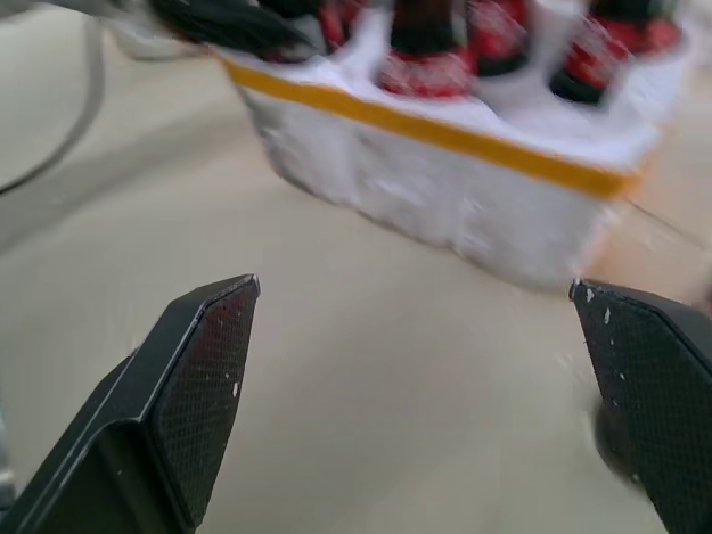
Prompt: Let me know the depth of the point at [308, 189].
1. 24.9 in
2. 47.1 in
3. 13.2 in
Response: 3

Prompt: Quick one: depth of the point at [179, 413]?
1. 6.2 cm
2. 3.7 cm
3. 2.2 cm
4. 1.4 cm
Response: 1

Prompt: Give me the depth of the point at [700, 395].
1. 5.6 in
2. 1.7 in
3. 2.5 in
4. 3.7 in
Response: 3

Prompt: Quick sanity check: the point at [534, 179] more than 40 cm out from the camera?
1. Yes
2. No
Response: 2

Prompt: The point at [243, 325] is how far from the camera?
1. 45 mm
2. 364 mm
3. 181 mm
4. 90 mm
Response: 4

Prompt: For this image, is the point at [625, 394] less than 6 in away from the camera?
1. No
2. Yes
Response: 2

